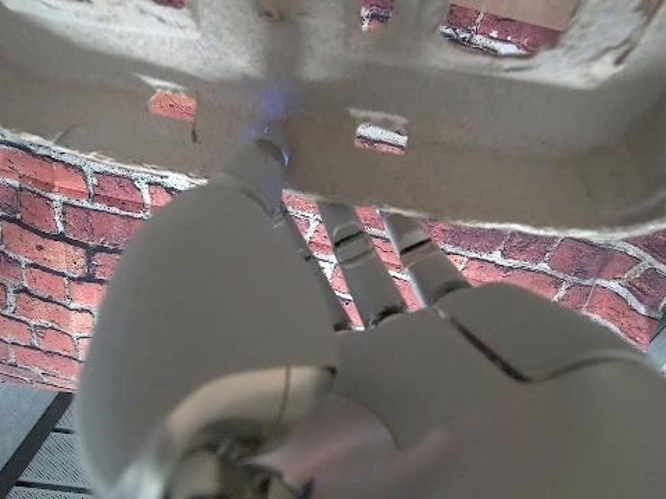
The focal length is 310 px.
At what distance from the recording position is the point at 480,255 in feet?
1.954

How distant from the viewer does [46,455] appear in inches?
44.27

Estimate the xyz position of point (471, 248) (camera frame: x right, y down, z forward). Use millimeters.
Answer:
(243, 0, 587)

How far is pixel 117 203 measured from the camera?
48.9cm

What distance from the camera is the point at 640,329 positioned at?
66.9 cm

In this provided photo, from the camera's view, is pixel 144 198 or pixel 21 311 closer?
pixel 144 198

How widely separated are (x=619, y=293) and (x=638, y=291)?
0.029 m

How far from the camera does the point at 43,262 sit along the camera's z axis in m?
0.524

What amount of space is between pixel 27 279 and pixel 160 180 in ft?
1.189

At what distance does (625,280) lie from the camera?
0.642 meters

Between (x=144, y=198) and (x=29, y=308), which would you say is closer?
(x=144, y=198)

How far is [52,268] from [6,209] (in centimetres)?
12.3

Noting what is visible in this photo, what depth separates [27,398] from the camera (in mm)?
1115

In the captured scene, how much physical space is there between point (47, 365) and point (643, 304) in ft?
4.037

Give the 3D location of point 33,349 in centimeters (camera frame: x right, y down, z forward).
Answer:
(-66.1, 20.4, 60.5)

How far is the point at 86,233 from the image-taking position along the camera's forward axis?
0.502 m

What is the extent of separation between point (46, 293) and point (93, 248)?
0.161 m

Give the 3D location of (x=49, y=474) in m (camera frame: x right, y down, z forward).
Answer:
(-1.128, 0.824, 1.085)

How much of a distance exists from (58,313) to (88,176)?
0.293m

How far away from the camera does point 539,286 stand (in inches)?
24.93
